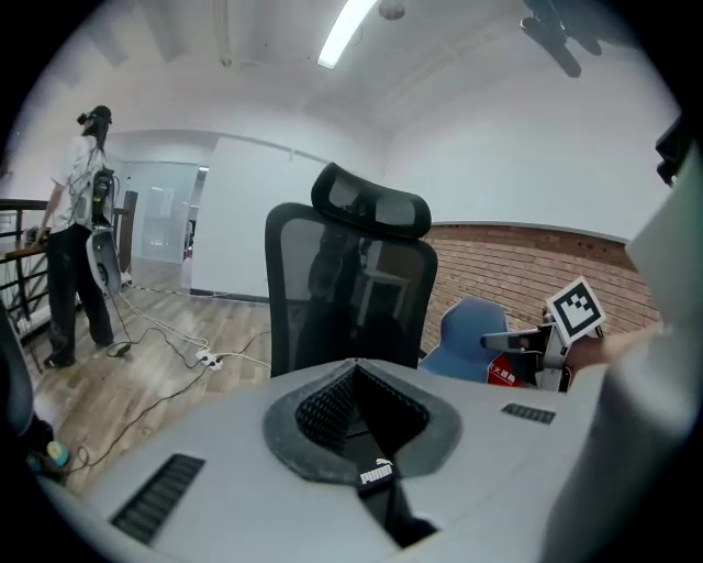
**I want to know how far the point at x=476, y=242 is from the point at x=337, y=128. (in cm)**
around 232 cm

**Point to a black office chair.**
x=353, y=296

